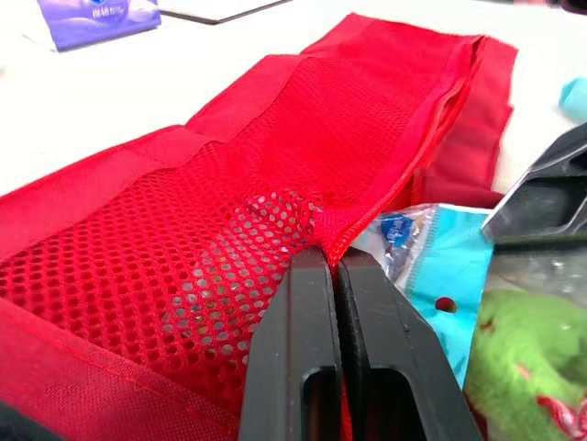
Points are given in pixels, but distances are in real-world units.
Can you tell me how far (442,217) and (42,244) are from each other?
121 mm

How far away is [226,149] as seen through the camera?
16.4 centimetres

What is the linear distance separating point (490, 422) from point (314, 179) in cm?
9.4

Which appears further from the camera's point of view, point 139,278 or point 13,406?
point 139,278

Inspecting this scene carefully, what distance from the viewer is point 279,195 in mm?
130

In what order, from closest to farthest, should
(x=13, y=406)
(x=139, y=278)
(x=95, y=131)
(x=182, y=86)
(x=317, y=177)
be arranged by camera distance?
(x=13, y=406) < (x=139, y=278) < (x=317, y=177) < (x=95, y=131) < (x=182, y=86)

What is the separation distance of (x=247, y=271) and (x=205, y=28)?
37.1cm

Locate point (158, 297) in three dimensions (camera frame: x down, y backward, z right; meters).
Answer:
(0.020, -0.098, -0.037)

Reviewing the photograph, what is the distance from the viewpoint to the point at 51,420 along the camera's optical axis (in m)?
0.078

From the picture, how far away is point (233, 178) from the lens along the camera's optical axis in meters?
0.146

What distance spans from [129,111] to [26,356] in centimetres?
18.2

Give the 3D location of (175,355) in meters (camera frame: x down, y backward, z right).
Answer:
(0.031, -0.085, -0.028)

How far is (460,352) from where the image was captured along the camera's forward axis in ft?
0.289

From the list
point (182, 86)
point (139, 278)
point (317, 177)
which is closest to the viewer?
point (139, 278)

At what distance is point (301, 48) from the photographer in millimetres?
336

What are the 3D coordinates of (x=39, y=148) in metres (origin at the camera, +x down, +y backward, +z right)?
(-0.040, -0.188, -0.136)

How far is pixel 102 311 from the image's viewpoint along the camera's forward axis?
0.091 m

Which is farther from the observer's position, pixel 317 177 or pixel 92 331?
pixel 317 177

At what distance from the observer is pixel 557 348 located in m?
0.086

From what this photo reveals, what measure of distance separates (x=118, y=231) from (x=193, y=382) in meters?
0.059

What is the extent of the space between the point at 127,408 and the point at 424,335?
64 millimetres

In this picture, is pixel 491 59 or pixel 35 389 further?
pixel 491 59

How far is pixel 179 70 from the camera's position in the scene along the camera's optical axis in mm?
287
